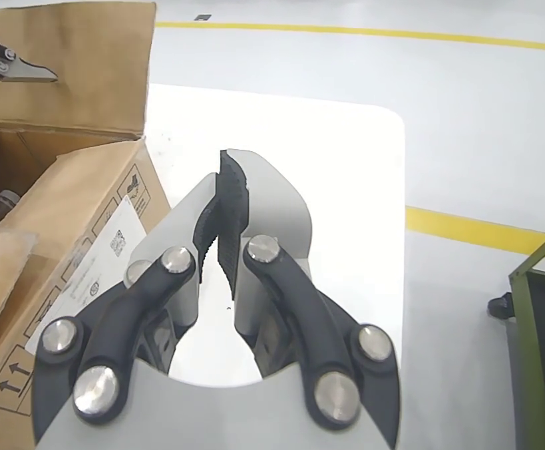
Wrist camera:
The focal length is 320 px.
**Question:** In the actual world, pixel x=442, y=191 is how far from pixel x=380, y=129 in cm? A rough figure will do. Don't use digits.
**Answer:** eighty-seven centimetres

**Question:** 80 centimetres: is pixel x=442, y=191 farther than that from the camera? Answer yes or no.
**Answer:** yes

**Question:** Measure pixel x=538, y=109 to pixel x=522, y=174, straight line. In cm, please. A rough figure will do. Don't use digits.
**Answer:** fifty centimetres

